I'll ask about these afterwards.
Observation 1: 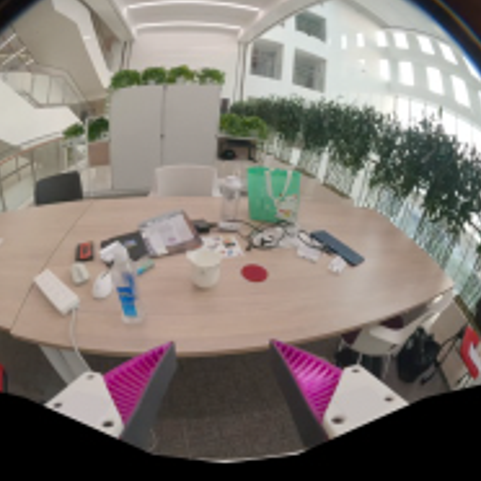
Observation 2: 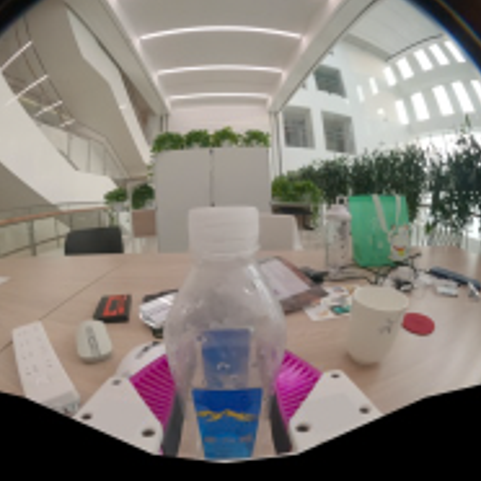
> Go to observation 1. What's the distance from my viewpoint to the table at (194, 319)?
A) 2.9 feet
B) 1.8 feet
B) 1.8 feet
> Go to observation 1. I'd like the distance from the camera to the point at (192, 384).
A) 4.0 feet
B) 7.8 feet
A) 4.0 feet
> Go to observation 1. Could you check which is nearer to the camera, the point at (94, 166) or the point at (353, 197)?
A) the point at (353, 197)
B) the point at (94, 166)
B) the point at (94, 166)
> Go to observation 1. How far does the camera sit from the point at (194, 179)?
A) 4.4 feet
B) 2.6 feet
A) 4.4 feet
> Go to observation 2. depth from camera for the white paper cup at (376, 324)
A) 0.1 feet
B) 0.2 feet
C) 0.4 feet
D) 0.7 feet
D) 0.7 feet
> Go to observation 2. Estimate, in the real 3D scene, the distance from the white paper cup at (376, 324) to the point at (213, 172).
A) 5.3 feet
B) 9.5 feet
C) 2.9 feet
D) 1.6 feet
B) 9.5 feet
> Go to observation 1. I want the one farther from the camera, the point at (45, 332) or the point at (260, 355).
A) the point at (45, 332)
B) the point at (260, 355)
B) the point at (260, 355)
